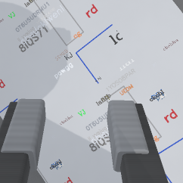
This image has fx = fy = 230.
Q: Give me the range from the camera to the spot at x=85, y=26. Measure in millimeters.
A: 227mm
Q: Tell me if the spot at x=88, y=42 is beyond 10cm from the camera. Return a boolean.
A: True
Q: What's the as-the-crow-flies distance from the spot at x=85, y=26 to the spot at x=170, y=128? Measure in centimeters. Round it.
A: 13cm
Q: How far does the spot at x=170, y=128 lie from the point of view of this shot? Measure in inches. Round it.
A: 9in
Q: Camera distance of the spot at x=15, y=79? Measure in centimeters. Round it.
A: 25cm
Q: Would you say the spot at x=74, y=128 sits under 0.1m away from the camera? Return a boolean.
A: False
